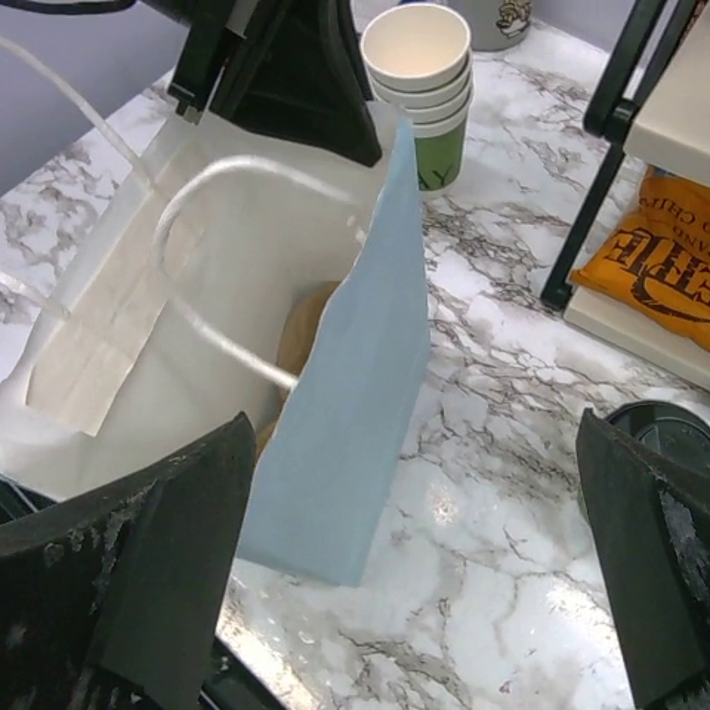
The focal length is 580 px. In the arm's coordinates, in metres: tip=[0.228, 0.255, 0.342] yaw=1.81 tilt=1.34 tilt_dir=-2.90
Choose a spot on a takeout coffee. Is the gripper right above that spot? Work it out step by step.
Takeout coffee: at (669, 435)
Spot straight below the gripper: (448, 577)
Error right in the image ≈ 0.141 m
Error up in the image ≈ 0.068 m
Image right, in the arm's axes = (cos(yaw), sin(yaw)) = (cos(1.81), sin(1.81)) = (-0.237, 0.972)
Image up, in the arm's axes = (-sin(yaw), cos(yaw)) = (-0.972, -0.237)
Move = error right · image right + error up · image up = 0.141 · (-0.237, 0.972) + 0.068 · (-0.972, -0.237) = (-0.100, 0.121) m
Target = tip + move = (0.228, 0.255) + (-0.100, 0.121) = (0.128, 0.376) m
Length of the move = √((-0.100)² + 0.121²) = 0.157 m
Lined up (within 0.02 m)? 0.157 ≥ 0.02, so no
